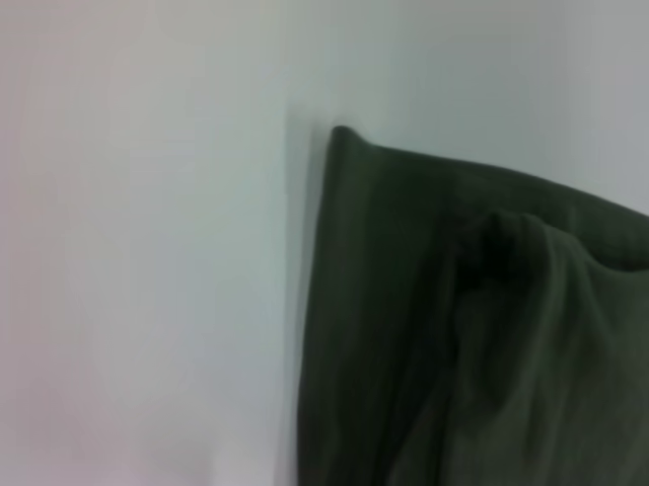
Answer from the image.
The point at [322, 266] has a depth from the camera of 23 cm.
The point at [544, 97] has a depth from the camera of 30 cm.
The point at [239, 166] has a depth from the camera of 22 cm.
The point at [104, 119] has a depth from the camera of 20 cm.
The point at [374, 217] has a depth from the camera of 24 cm.
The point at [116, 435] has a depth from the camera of 19 cm.
